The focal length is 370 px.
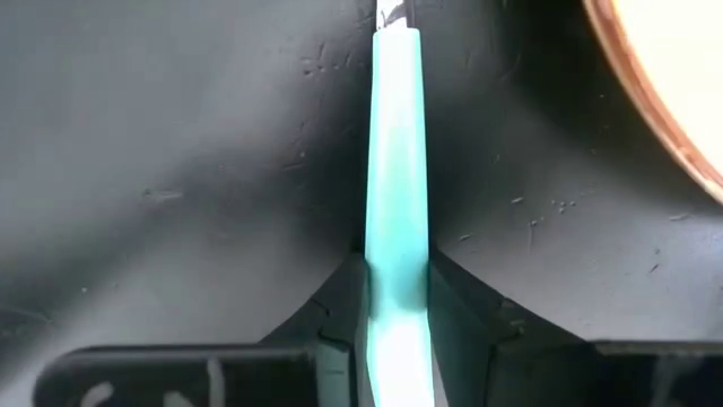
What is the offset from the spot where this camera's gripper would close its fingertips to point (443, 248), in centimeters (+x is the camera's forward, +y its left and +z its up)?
(0.0, -1.4, 0.7)

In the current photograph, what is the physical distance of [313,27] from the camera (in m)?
0.088

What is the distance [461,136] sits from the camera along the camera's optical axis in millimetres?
101

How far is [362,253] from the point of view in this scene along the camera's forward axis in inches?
4.20

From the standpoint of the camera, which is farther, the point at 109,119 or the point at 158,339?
the point at 158,339

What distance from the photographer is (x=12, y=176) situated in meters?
0.097

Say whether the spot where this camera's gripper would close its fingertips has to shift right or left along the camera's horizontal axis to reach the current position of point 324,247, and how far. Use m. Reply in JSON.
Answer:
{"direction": "left", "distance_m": 0.022}

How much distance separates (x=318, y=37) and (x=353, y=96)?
0.016 metres

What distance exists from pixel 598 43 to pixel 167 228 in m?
0.127

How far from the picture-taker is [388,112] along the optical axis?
0.092 meters

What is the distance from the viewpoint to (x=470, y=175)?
0.342 ft

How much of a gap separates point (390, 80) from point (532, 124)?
4.2 cm

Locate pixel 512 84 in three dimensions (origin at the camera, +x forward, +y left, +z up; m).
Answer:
(0.098, -0.040, 0.033)

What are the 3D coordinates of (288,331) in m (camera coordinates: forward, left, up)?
(0.062, 0.013, -0.021)

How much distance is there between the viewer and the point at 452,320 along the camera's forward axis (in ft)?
0.247

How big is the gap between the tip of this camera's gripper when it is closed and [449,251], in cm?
1.6

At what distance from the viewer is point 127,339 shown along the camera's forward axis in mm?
113

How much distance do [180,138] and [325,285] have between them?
0.179ft

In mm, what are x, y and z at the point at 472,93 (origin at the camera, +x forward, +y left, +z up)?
(98, -29, 30)

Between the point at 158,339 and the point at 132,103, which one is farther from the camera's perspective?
the point at 158,339

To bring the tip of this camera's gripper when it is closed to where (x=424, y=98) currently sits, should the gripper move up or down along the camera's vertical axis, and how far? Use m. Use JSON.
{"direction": "up", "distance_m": 0.048}

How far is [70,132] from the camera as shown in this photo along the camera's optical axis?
0.094 m

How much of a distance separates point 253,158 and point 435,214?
0.053 m
